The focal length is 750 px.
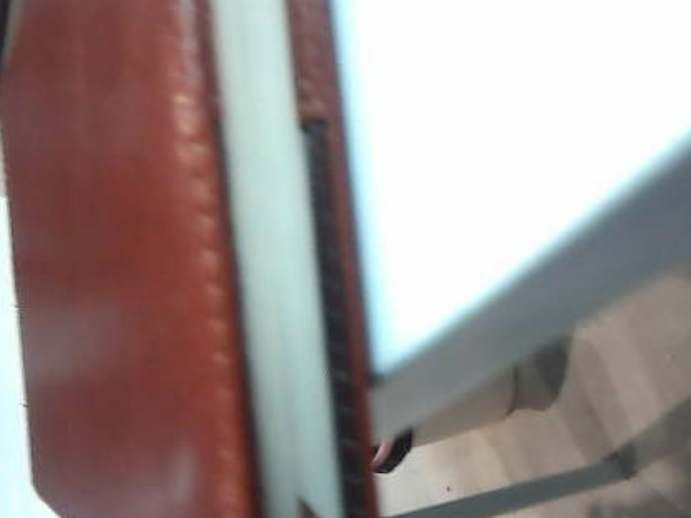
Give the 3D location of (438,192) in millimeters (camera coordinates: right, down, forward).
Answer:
(11, -8, 86)

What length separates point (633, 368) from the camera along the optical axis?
0.98 meters

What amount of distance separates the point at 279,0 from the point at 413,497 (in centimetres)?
148.2

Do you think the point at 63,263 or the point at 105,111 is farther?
the point at 63,263

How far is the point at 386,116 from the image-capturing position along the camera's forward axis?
3.72 inches

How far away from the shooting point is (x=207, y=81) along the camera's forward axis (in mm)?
93

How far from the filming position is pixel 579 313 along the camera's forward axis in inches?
3.50

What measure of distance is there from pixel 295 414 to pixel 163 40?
52 millimetres

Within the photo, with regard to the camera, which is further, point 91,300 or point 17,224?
point 17,224

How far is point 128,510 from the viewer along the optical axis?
13.6 centimetres

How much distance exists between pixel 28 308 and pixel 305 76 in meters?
0.17

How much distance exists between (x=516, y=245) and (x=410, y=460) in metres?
1.48

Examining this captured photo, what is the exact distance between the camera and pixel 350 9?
0.331 ft

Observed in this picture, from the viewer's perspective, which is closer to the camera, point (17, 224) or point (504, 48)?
point (504, 48)

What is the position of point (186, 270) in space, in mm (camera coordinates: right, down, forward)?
(-20, 1, 97)

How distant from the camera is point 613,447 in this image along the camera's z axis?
3.341ft

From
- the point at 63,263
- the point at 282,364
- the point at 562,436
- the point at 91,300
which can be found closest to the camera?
the point at 282,364

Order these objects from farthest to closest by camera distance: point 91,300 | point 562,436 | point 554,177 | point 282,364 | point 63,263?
point 562,436 → point 63,263 → point 91,300 → point 282,364 → point 554,177

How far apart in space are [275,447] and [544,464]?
44.87 inches

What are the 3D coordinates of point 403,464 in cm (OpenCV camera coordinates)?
(11.7, 41.3, 151.0)

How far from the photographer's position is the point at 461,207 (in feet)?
0.27

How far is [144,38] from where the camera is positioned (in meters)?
0.11

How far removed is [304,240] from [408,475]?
1.48m
